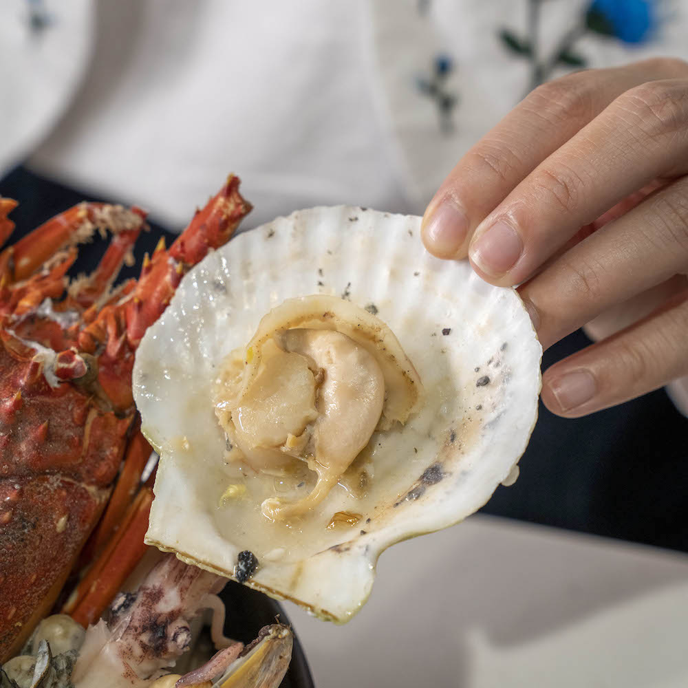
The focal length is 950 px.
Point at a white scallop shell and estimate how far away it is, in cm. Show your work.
Position in the image: (406, 461)
Edges: (151, 512), (512, 292)
Size in pixels = sqrt((512 - 151)**2 + (512 - 292)**2) = 423 px
True size ~ 9.8 cm
Distance from the camera = focal length * true size / size in pixels = 950 * 9.8 / 423 = 22.0 cm
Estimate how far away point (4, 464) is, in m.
0.220
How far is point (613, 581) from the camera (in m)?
0.307
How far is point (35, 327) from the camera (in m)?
0.255
